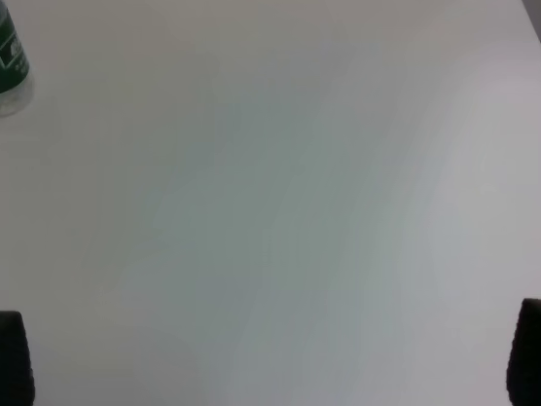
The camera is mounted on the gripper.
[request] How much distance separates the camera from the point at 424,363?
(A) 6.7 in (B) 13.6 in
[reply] (B)
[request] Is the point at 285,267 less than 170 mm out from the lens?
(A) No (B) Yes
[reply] (A)
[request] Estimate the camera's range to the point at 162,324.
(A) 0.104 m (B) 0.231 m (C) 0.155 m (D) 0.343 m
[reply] (D)
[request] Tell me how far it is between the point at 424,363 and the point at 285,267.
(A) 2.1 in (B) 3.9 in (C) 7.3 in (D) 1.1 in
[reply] (B)
